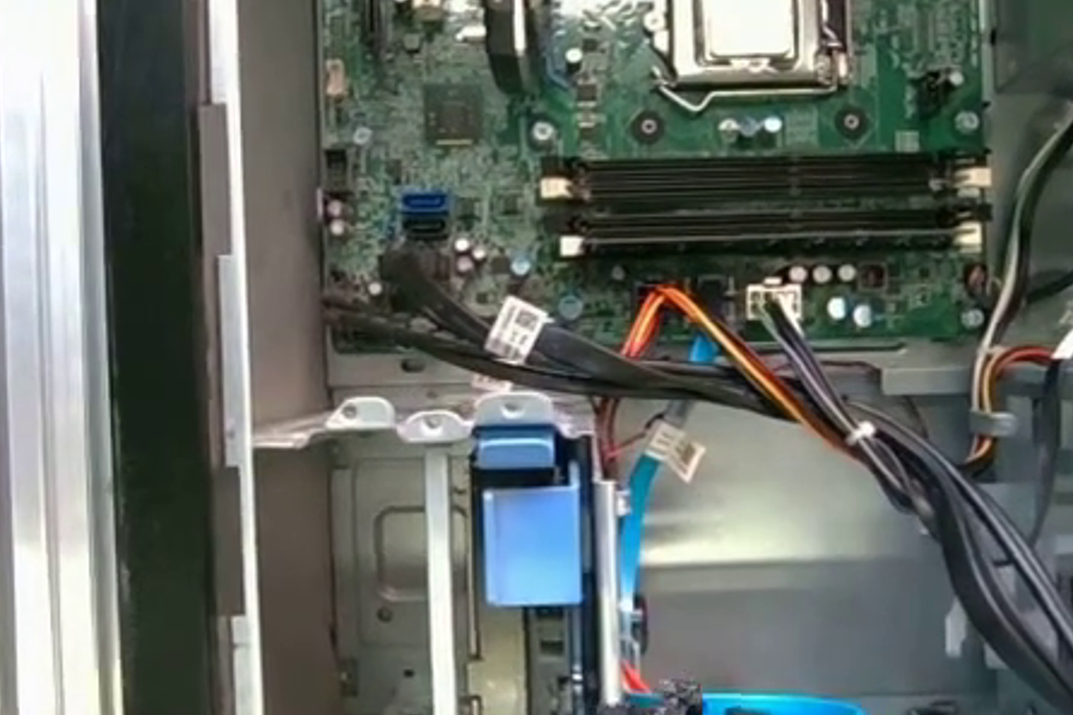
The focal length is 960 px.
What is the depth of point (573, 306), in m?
0.35
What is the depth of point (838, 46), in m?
0.35
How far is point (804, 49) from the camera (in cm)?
34.8
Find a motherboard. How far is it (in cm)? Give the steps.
Position in the image: (653, 30)
Edge pixels: (323, 63), (982, 63)
Span in pixels = 982 − 323 = 659 px
Real span ≈ 24.3 cm
Depth = focal length × real span / span in pixels = 960 × 24.3 / 659 = 35.4 cm
